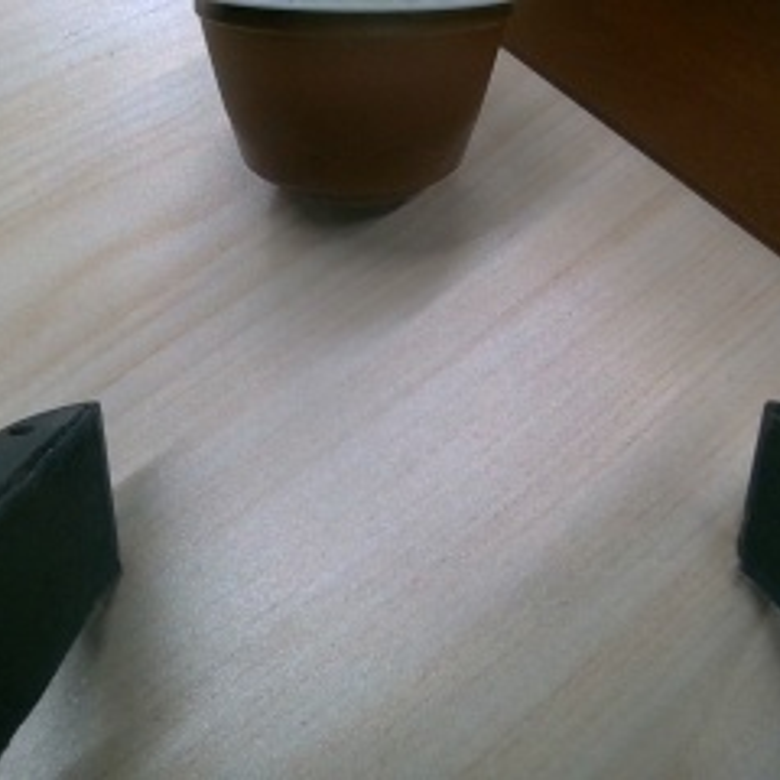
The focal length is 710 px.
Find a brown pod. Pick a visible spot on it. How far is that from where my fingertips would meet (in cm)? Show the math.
Where the fingertips would meet: pixel (414, 437), depth ≈ 11.4 cm
Brown pod: pixel (359, 89), depth ≈ 9.7 cm
Ahead = object depth − fingertip depth = 9.7 − 11.4 = -1.7 cm
Right of the fingertips ≈ -0.9 cm
Down from the fingertips ≈ -4.9 cm
Distance = √(ahead² + right² + down²) = √((-1.7)² + (-0.9)² + (-4.9)²) = 5.3 cm
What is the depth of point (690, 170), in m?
0.130
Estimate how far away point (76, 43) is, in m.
0.153
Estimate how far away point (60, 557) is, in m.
0.074
